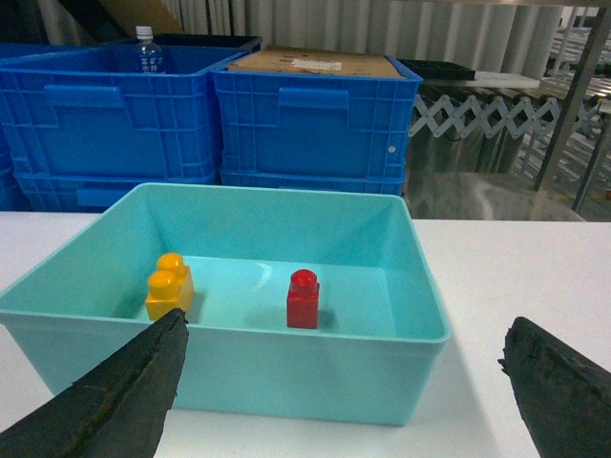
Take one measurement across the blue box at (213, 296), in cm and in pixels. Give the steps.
Physical size ≈ 30.8 cm
Opposite edges: (16, 282), (445, 314)
Size in the image = sqrt((445 - 16)^2 + (314 - 282)^2) = 430 px
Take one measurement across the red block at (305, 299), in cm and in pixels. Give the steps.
Physical size ≈ 3.0 cm
Opposite edges: (286, 299), (318, 299)
Size in the image = 318 - 286 = 32 px
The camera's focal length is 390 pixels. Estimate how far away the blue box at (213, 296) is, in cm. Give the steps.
Depth = focal length * physical size / size in the image = 390 * 30.8 / 430 = 27.9 cm
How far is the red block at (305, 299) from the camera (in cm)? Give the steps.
Depth = focal length * physical size / size in the image = 390 * 3.0 / 32 = 36.6 cm
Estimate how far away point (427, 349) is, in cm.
24.2
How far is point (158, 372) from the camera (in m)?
0.082
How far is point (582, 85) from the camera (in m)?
0.963
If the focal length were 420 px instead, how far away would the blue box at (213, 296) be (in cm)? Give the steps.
Depth = focal length * physical size / size in the image = 420 * 30.8 / 430 = 30.1 cm
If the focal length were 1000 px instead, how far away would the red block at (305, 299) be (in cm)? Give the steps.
Depth = focal length * physical size / size in the image = 1000 * 3.0 / 32 = 93.8 cm
